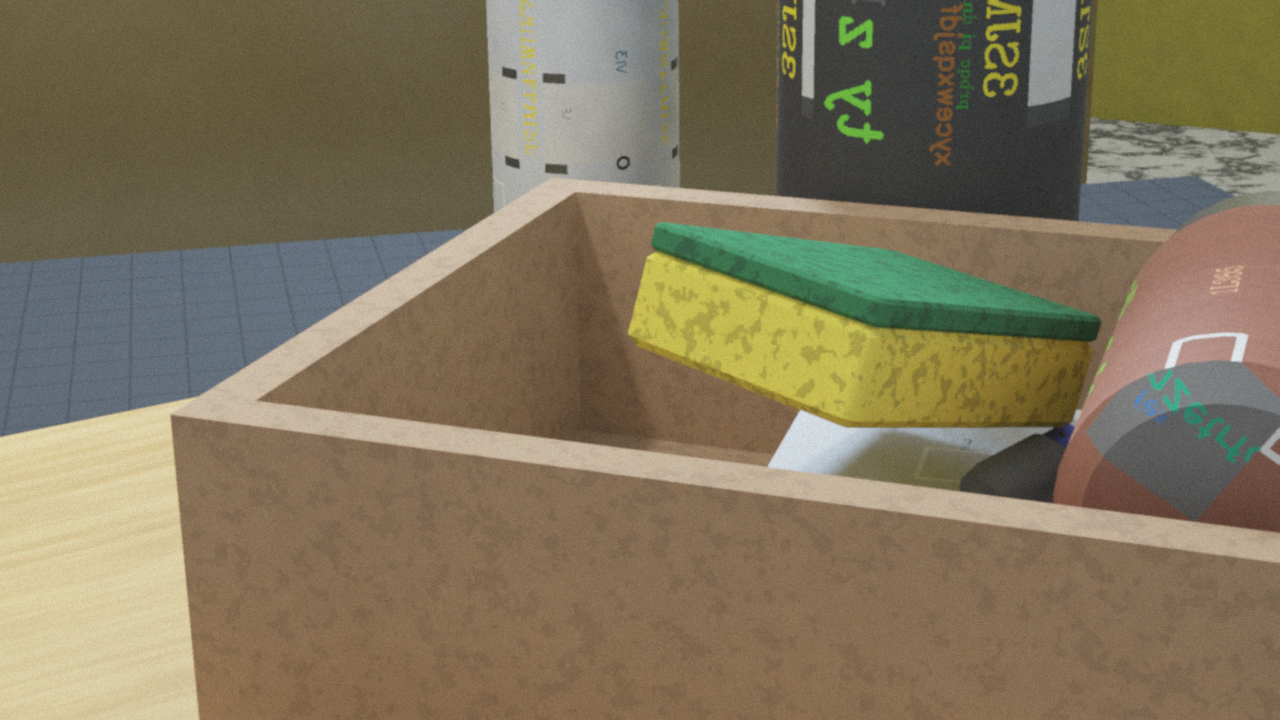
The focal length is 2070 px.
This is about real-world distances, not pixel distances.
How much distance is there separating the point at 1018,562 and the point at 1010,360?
0.090 meters

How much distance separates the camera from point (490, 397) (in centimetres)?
54.1

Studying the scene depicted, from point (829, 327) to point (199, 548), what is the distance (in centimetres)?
13.8

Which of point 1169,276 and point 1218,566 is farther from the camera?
point 1169,276

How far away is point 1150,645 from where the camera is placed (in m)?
0.361

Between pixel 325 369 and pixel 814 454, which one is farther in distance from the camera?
pixel 814 454

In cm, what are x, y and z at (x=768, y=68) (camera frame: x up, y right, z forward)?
(13.6, 6.0, 96.6)

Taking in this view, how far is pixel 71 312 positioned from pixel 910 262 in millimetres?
355

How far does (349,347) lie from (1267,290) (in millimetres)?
197

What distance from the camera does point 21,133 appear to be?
900 millimetres

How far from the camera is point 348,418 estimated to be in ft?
1.369

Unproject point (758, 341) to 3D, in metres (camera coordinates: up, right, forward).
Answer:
(0.004, 0.024, 0.420)

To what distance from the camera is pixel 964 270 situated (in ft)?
1.800

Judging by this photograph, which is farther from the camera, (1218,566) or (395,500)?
(395,500)

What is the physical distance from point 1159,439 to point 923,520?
4.8cm

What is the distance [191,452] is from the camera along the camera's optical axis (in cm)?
42.2

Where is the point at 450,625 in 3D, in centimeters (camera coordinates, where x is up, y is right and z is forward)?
(-5.3, -3.8, 41.3)

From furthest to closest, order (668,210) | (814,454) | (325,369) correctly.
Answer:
1. (668,210)
2. (814,454)
3. (325,369)

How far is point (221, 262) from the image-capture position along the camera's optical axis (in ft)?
2.566

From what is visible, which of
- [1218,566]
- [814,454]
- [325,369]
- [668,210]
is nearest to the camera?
[1218,566]

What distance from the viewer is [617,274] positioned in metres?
0.585

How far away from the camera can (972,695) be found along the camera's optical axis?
377 millimetres
